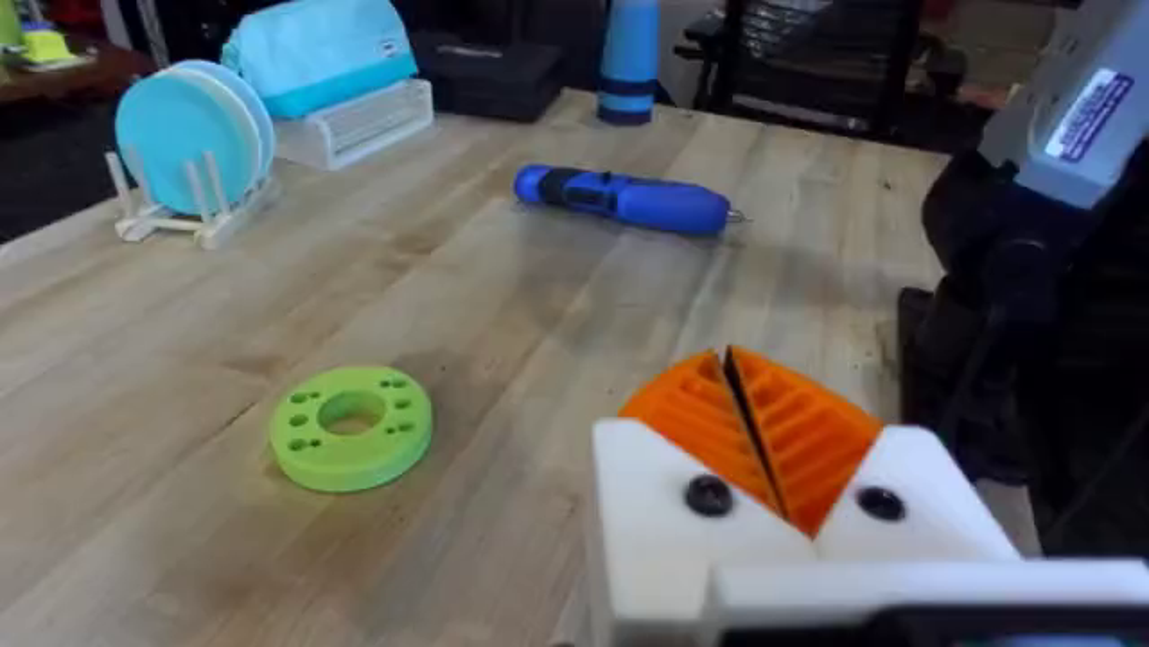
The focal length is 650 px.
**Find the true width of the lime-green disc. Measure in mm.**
88 mm

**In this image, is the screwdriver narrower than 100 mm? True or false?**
True

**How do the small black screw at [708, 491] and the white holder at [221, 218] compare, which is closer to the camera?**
The small black screw

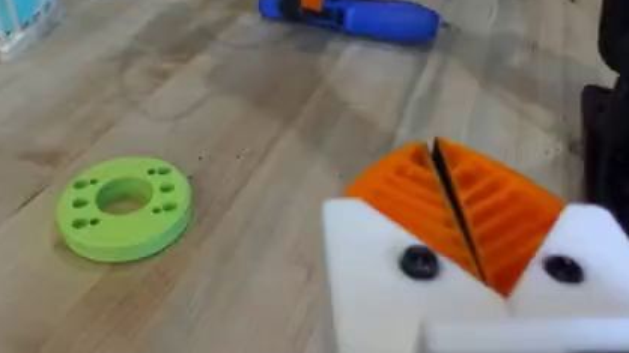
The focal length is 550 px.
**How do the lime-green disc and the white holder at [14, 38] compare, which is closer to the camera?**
The lime-green disc

